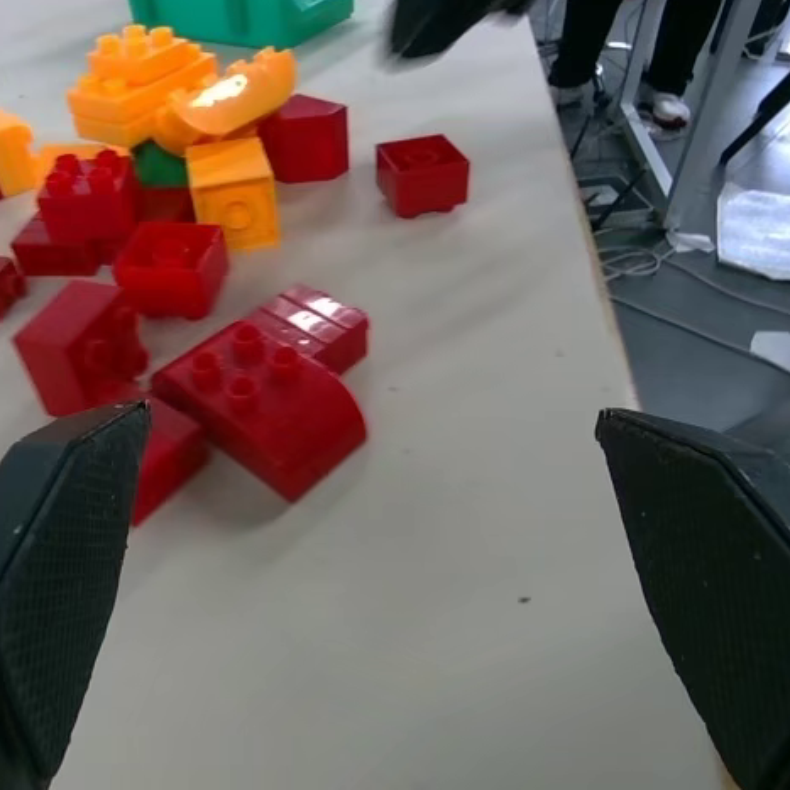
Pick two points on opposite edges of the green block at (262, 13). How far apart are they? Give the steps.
Actual span ≈ 15.9 cm
Edge pixels: (132, 13), (351, 13)
Apparent span = 351 - 132 = 219 px
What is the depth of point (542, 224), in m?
0.273
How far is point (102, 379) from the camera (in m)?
0.196
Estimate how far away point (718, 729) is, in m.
0.071
